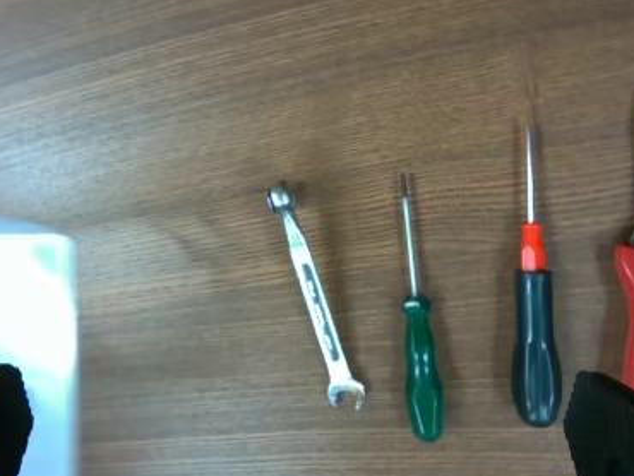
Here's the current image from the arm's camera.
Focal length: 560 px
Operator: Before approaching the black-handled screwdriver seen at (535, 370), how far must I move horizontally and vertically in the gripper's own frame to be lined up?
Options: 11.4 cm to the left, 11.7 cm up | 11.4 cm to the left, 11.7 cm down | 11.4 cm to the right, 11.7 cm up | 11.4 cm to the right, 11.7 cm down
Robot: 11.4 cm to the right, 11.7 cm down
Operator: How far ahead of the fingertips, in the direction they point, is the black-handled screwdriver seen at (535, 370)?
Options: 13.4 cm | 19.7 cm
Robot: 13.4 cm
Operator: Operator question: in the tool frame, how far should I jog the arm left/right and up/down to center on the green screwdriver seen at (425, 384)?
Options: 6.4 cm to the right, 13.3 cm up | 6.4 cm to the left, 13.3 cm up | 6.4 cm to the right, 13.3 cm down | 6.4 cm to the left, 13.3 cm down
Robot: 6.4 cm to the right, 13.3 cm down
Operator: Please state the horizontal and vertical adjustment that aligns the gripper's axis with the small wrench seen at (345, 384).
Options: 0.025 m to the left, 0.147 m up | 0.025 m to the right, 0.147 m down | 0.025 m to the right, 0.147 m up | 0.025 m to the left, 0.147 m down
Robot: 0.025 m to the right, 0.147 m down
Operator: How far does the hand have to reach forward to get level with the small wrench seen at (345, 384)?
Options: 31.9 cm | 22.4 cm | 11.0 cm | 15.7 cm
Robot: 15.7 cm
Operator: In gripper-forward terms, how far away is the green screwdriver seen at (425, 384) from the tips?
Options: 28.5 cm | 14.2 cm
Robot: 14.2 cm
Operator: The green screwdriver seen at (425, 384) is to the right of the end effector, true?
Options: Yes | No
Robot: Yes
